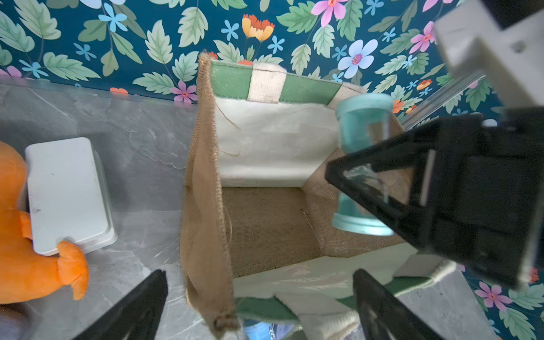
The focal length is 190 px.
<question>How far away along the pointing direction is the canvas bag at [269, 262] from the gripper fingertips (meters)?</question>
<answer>roughly 0.166 m</answer>
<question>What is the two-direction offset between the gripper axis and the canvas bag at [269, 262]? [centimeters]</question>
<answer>right: 1.1 cm, then down: 19.5 cm</answer>
